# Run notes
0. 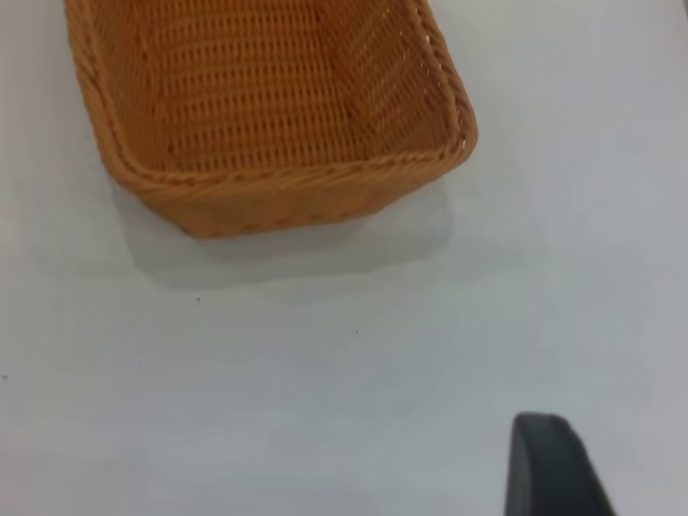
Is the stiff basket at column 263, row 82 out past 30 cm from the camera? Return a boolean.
True
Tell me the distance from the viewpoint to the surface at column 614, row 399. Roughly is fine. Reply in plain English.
Approximately 46 cm.
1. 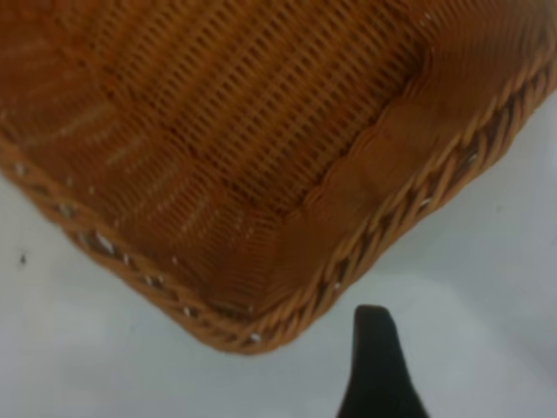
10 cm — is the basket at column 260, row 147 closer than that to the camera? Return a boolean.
False
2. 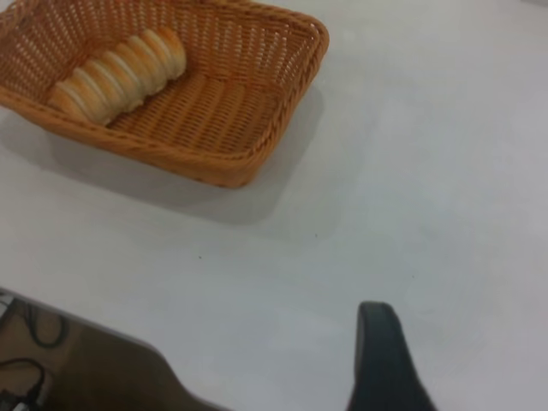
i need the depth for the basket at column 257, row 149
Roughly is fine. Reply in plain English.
I'd estimate 41 cm.
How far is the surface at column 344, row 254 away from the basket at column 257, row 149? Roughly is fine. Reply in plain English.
Looks like 13 cm.
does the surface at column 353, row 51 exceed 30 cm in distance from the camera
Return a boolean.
True
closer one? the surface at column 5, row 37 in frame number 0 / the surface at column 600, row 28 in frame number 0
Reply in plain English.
It's the surface at column 5, row 37 in frame number 0.
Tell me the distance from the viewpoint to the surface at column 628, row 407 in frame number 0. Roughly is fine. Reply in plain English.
It's about 46 cm away.
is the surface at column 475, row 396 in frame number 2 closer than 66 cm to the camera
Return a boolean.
True
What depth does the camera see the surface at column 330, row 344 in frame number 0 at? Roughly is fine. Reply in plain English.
About 45 cm.
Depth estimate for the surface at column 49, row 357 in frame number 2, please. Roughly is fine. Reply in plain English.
The surface at column 49, row 357 in frame number 2 sits about 121 cm away.
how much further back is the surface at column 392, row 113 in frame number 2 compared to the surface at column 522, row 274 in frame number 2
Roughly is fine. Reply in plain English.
Around 9 cm deeper.
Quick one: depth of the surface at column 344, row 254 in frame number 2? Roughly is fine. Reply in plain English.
47 cm.
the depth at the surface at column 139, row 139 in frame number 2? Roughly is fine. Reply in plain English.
Somewhere near 42 cm.
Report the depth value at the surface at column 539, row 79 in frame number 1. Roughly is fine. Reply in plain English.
I'd estimate 18 cm.
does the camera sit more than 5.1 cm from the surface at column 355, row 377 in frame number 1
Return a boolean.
True
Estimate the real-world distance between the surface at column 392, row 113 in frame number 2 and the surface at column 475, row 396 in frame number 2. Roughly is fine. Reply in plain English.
I get 29 cm.
